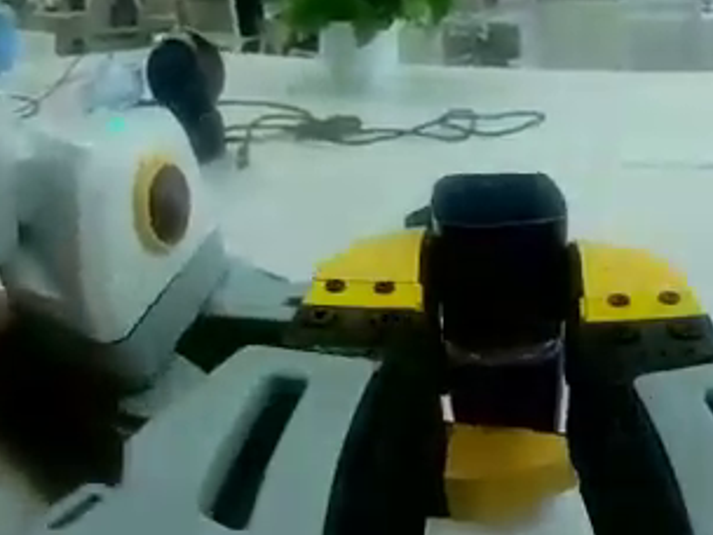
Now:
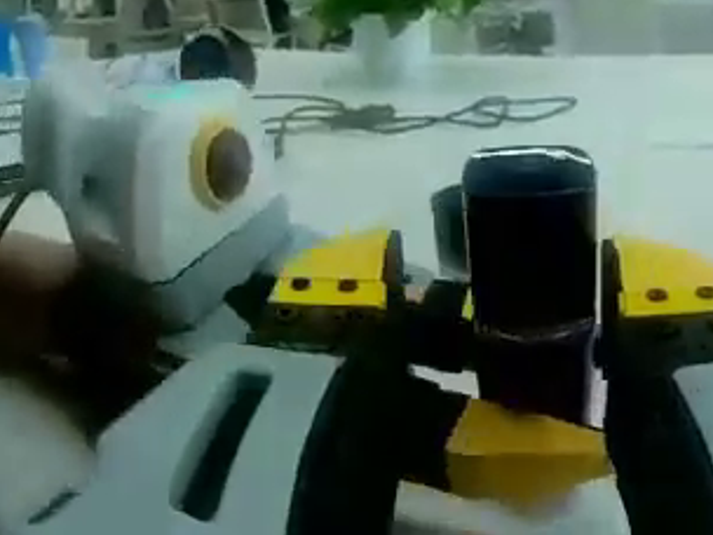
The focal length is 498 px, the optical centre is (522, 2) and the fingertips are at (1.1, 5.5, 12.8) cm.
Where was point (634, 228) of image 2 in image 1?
[598, 234]
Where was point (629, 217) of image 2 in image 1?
[594, 224]
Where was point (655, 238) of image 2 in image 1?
[619, 242]
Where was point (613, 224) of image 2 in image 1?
[577, 232]
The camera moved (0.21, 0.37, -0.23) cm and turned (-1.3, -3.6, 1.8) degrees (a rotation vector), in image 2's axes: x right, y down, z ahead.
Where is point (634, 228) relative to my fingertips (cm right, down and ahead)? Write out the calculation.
In image 1: (598, 234)
Lens distortion: too large to triangulate
Estimated depth ≈ 32.0 cm
Right of the camera ≈ 7.9 cm
Down from the camera ≈ 16.0 cm
Offset = (right, down, depth) − fingertips = (7.9, 16.0, 32.0) − (1.1, 5.5, 12.8) = (6.8, 10.5, 19.2) cm
Between the fingers? no
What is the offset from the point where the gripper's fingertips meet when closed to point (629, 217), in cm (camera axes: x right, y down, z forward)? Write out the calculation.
In image 1: (594, 224)
Lens distortion: too large to triangulate
Estimated depth ≈ 33.9 cm
Right of the camera ≈ 8.0 cm
Down from the camera ≈ 15.9 cm
Offset = (right, down, depth) − fingertips = (8.0, 15.9, 33.9) − (1.1, 5.5, 12.8) = (6.9, 10.4, 21.1) cm
Between the fingers? no
